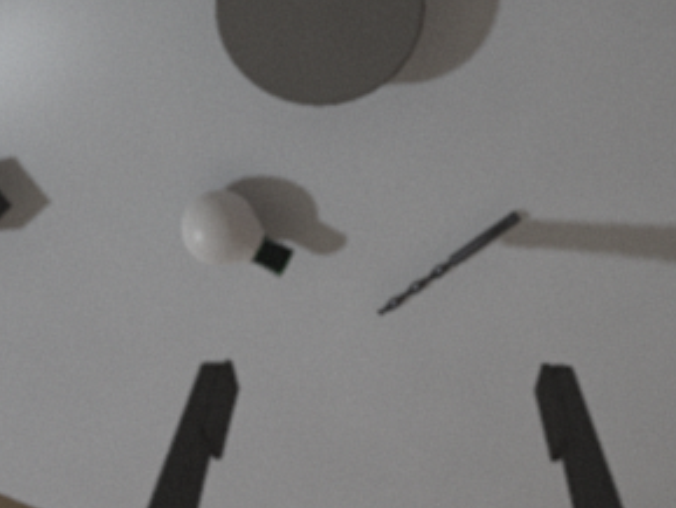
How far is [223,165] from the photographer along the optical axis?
188 mm

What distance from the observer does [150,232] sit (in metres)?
0.21

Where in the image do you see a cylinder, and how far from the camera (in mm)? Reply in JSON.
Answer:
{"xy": [319, 5], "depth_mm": 135}

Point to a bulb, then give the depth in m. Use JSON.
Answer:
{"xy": [230, 232], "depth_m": 0.175}

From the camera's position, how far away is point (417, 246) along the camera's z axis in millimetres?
198

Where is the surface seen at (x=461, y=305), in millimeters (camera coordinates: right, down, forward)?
(49, 20, 210)

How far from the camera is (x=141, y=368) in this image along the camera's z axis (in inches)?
9.91

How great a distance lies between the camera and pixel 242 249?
0.18 metres

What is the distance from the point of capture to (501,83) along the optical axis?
0.16 m

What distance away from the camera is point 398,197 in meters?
0.19

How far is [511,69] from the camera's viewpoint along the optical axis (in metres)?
0.16
